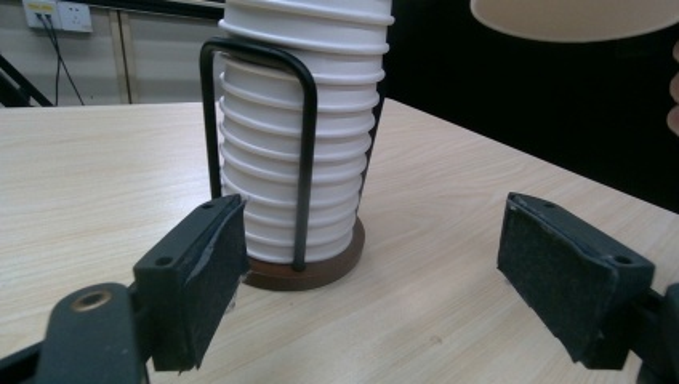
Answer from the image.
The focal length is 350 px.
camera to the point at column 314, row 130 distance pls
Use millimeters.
160 millimeters
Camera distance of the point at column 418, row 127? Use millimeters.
543 millimeters
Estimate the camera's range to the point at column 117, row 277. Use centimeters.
19.2 centimeters
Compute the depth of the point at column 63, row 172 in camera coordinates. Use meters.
0.278 meters
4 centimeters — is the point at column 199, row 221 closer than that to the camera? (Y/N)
N
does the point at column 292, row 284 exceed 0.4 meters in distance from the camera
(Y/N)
N
